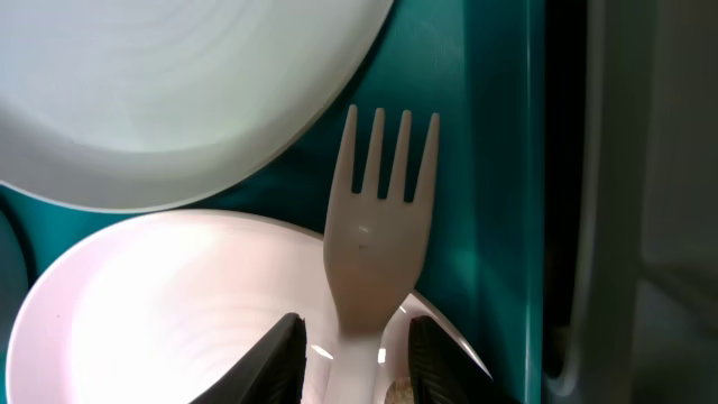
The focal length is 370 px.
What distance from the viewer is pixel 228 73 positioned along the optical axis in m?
0.113

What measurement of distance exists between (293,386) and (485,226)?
0.070 metres

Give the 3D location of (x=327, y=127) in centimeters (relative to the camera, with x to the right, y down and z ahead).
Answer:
(-0.9, -2.3, 11.5)

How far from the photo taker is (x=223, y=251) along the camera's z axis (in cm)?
12.2

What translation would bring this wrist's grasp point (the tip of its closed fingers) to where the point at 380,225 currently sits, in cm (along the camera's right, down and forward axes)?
(0.7, -2.8, 0.1)

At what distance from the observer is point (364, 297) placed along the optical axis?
0.309 ft

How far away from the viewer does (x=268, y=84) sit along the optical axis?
112 millimetres

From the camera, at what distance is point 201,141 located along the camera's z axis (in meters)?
0.119

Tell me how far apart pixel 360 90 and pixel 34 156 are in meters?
0.113

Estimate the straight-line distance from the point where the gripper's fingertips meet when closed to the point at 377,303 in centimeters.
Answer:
1.0

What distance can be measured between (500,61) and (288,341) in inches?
3.50

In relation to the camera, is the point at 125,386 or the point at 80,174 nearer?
the point at 80,174

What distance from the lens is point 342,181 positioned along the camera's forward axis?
0.331ft

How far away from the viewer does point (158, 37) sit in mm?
114

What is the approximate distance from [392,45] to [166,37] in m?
0.071

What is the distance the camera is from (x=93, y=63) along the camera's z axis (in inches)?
4.69

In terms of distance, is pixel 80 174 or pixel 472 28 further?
pixel 80 174

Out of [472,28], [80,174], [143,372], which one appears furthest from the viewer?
[143,372]

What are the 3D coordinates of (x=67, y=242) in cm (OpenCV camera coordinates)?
(-11.3, 1.7, 14.1)

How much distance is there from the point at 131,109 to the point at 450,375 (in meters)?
0.124

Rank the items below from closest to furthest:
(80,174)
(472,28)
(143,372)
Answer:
1. (472,28)
2. (80,174)
3. (143,372)

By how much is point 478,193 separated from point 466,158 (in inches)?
0.44

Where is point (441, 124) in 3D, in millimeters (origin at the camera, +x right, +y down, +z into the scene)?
(25, -23, 108)

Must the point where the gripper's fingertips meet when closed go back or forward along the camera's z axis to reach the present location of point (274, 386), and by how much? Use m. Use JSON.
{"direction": "back", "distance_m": 0.026}

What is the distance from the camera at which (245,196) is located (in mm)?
124

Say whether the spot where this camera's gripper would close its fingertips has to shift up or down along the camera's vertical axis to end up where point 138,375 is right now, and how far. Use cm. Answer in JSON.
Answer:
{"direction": "down", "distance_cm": 3.6}

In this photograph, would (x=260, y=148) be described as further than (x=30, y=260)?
No
